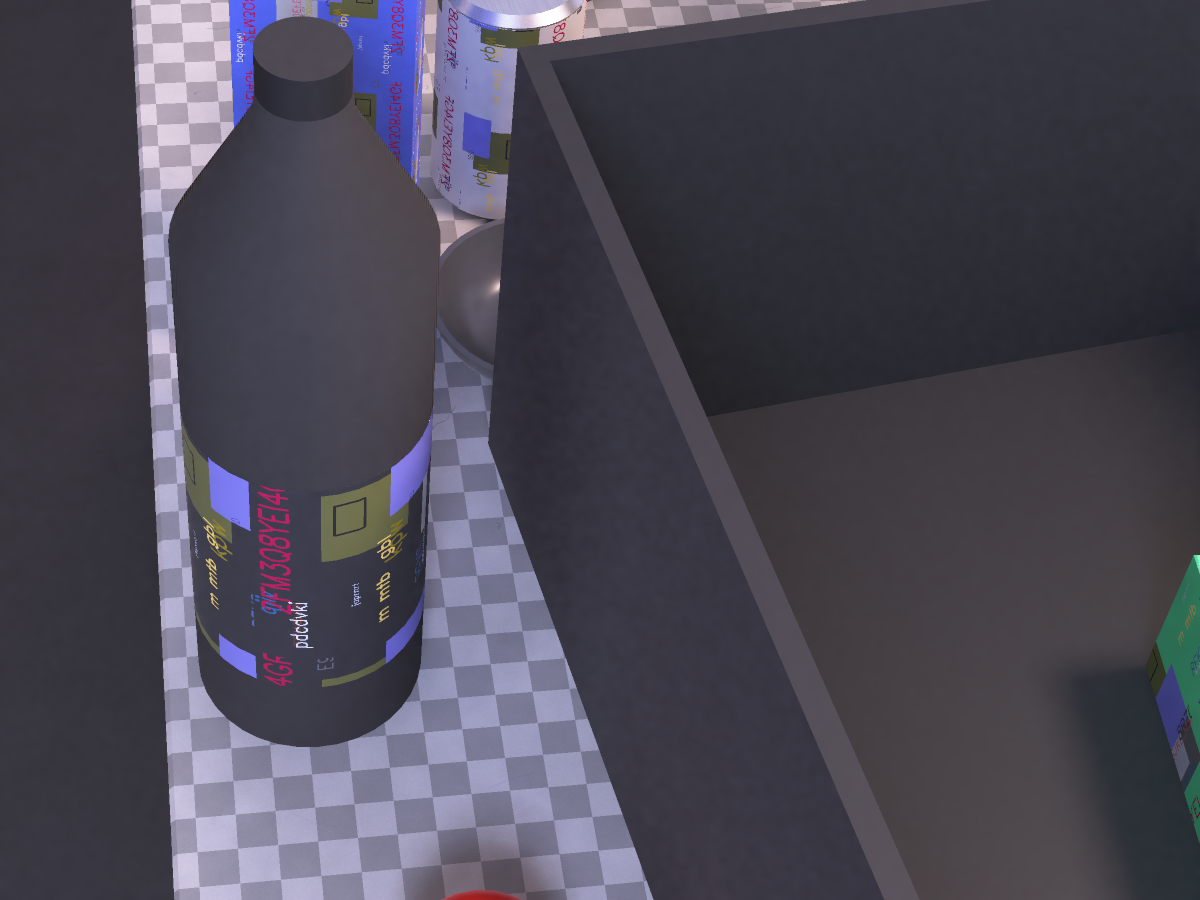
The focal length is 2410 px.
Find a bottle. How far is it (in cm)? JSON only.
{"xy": [306, 401], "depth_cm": 77.9}
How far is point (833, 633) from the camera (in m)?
0.984
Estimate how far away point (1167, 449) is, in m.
1.066
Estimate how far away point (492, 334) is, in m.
1.076
